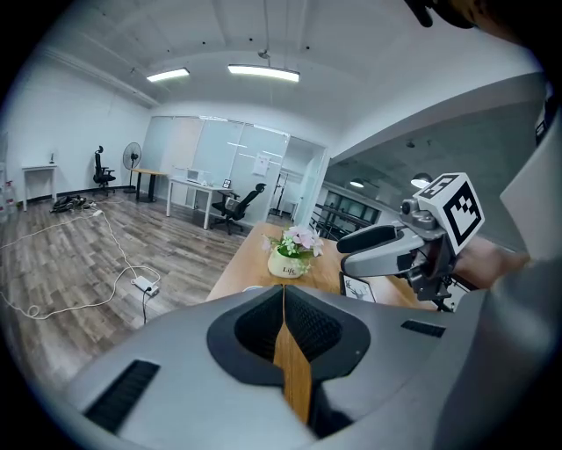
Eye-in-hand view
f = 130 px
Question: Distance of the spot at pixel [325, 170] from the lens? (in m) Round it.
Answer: about 3.0 m

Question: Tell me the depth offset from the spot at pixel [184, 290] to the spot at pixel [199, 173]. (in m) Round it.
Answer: about 1.3 m

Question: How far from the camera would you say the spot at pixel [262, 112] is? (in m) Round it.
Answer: about 2.7 m

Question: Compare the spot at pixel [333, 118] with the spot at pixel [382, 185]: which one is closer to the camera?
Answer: the spot at pixel [333, 118]

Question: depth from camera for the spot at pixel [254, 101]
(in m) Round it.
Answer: about 2.6 m

